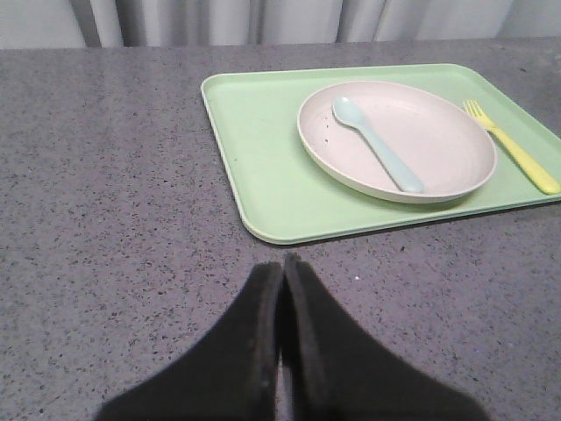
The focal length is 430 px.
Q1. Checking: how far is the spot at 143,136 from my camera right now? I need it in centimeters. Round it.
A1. 43

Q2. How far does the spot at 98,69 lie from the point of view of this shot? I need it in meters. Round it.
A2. 0.52

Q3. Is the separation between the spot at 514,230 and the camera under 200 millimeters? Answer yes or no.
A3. No

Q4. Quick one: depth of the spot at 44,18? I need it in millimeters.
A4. 524

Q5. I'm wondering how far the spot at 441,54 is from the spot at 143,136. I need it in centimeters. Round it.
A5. 47

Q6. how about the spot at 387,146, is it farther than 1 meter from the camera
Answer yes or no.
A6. No

